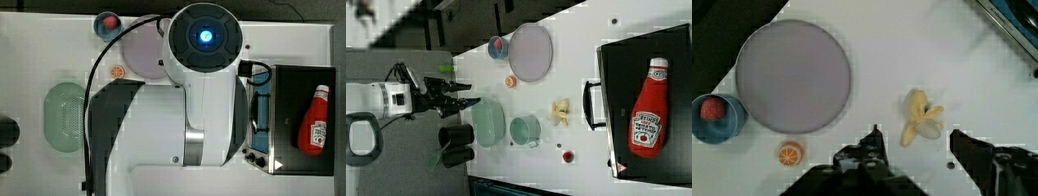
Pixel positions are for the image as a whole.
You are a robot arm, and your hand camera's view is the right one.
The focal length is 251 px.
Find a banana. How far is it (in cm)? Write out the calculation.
Pixel: (918, 115)
Opposite edges: (905, 117), (938, 121)
Size in the image = √((938 - 905)² + (121 - 117)²) = 33 px
True size ≈ 7.3 cm
Distance = focal length · true size / size in the image = 251 · 7.3 / 33 = 55.5 cm
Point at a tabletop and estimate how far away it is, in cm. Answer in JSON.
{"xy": [945, 52], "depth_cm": 57.2}
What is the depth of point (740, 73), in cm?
53.9
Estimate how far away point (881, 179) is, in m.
0.09
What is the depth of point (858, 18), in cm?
56.3
